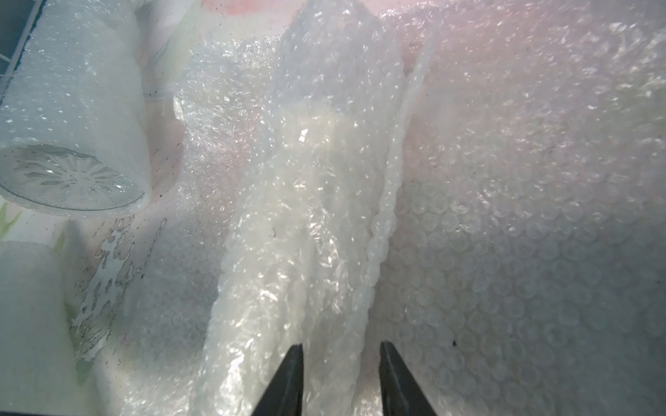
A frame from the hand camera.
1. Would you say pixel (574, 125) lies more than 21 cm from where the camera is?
no
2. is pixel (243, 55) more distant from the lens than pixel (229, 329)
yes
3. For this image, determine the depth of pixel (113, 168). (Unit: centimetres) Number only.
19.2
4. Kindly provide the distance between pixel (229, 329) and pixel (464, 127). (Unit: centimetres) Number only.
16.7
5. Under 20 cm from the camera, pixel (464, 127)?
yes
